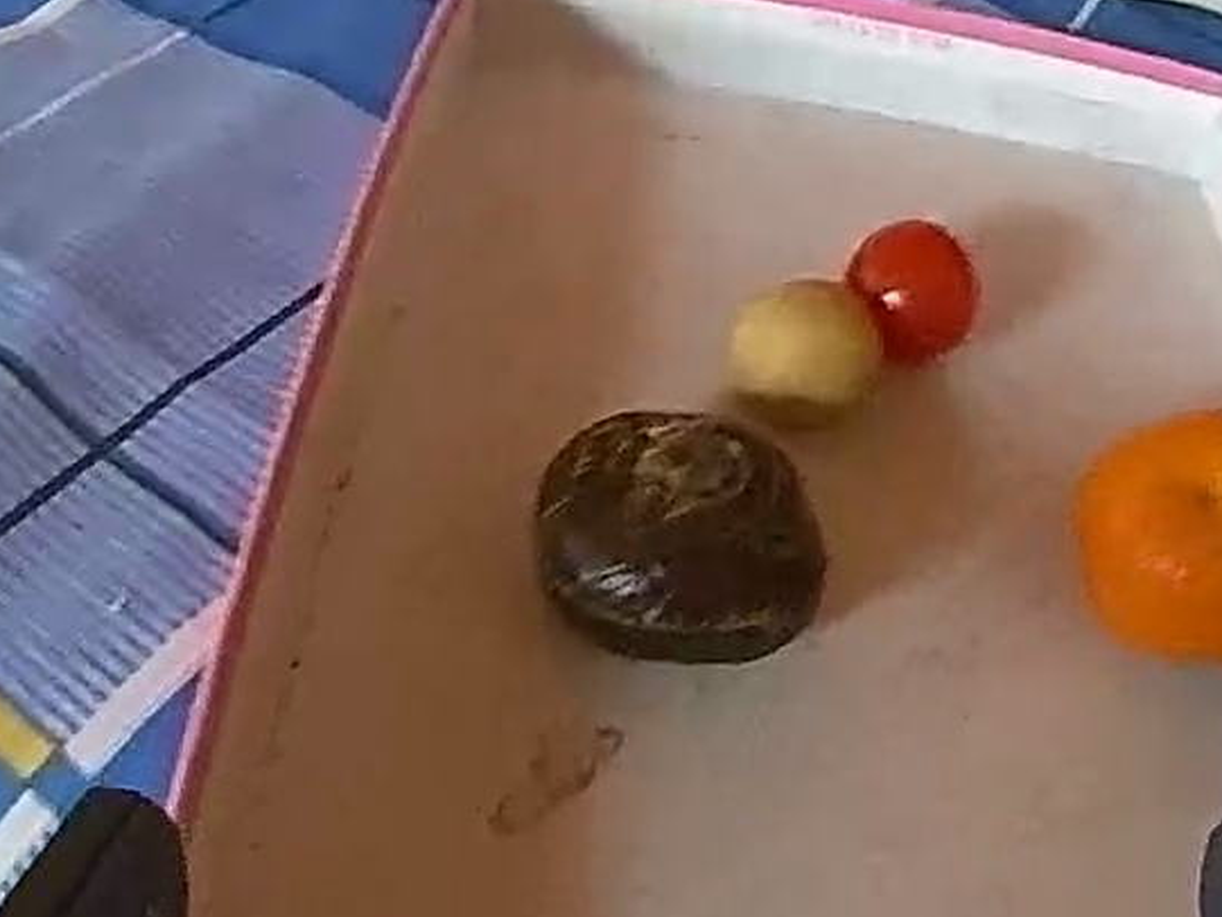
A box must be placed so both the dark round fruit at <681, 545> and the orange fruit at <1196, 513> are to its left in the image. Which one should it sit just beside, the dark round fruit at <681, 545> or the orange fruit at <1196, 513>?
The orange fruit
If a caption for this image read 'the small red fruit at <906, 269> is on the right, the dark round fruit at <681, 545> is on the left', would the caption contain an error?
No
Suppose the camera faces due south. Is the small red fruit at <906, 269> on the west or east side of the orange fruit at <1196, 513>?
East
